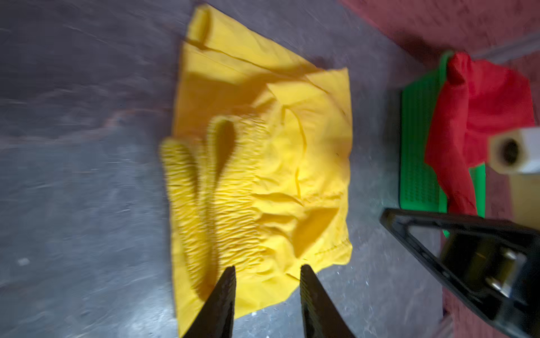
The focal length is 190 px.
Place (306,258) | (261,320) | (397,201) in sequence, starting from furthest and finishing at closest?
(397,201), (261,320), (306,258)

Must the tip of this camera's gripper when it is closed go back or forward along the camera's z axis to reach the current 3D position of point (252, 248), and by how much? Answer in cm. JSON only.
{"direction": "forward", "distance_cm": 9.3}

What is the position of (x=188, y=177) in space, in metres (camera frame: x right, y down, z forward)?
(-0.072, 0.008, 0.172)

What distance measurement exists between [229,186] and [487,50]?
0.82 m

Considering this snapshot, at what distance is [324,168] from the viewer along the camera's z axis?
0.927 feet

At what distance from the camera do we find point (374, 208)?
1.338ft

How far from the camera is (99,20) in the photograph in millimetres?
181

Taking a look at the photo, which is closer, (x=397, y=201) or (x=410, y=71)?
(x=397, y=201)

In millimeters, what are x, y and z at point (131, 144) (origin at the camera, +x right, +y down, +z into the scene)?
(-138, -21, 191)

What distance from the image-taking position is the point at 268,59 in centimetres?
25.7

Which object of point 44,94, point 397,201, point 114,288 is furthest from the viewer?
point 397,201

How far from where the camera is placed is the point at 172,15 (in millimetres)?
215

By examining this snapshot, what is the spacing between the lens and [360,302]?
1.221 feet

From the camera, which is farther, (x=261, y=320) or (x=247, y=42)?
(x=261, y=320)

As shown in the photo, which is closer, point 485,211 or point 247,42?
point 247,42

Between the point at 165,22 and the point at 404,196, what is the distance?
53.8cm

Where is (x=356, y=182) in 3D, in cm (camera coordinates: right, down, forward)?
(17.5, 2.7, 37.8)

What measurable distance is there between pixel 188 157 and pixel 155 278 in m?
0.13

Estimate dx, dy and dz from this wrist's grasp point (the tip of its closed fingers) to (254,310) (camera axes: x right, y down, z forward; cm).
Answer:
(-1.4, 9.3, 11.1)

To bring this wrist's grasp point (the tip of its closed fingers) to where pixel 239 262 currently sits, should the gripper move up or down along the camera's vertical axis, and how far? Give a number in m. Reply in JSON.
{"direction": "down", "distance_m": 0.032}

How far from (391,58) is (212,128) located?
1.680 ft

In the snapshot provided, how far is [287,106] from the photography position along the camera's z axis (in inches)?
9.66

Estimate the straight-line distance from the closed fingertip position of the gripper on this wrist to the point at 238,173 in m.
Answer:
0.10

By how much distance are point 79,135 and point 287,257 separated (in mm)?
232

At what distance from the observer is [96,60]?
17.9 cm

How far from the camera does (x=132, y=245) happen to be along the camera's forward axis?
7.46 inches

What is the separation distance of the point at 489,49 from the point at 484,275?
72.8cm
